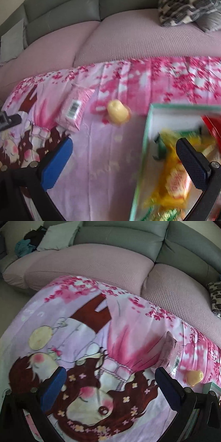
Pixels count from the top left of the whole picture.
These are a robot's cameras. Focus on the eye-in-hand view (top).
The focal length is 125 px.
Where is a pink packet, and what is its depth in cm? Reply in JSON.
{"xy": [74, 110], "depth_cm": 23.0}
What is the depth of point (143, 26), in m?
0.418
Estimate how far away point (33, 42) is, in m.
0.773
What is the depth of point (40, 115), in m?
0.271
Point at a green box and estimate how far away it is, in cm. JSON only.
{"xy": [146, 141], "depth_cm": 17.7}
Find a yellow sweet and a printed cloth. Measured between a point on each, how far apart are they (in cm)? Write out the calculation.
Yellow sweet: pixel (118, 112), depth ≈ 21.0 cm
Printed cloth: pixel (101, 161), depth ≈ 19.1 cm
Difference in the image plane ≈ 8.8 cm
Depth difference = 21.0 - 19.1 = 1.9 cm
Straight-line distance = sqrt(difference in the image plane^2 + depth difference^2) = sqrt(8.8^2 + 1.9^2) = 9.0 cm
